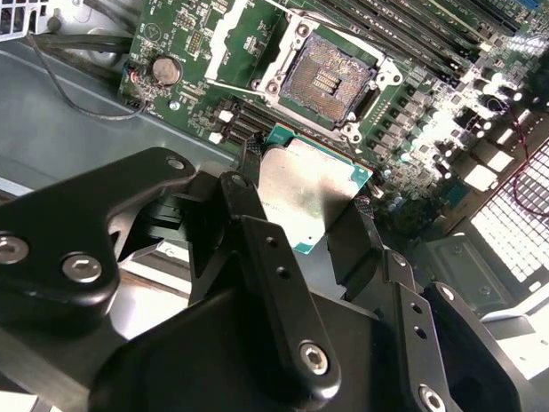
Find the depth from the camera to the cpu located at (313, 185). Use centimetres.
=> 15.4 centimetres
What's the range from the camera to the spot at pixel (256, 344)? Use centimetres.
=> 7.0 centimetres
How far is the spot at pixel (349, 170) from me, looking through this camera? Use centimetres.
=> 15.4 centimetres
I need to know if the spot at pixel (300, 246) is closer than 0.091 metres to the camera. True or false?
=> false
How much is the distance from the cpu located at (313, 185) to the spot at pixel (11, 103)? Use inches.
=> 7.9 inches
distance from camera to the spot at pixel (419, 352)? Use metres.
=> 0.080 metres
